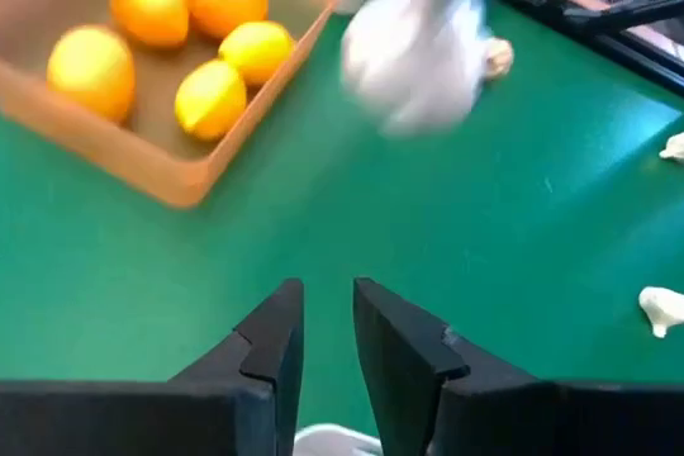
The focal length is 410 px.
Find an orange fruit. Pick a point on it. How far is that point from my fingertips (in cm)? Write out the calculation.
Where the fingertips would meet: at (330, 304), depth ≈ 11.0 cm
Orange fruit: at (155, 19), depth ≈ 33.1 cm
Forward = object depth − fingertip depth = 33.1 − 11.0 = 22.1 cm
Right of the fingertips ≈ -12.1 cm
Down from the fingertips ≈ -19.2 cm
Distance = √(forward² + right² + down²) = √(22.1² + (-12.1)² + (-19.2)²) = 31.7 cm
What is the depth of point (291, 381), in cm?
7.2
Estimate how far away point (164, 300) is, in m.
0.27
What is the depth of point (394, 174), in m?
0.37
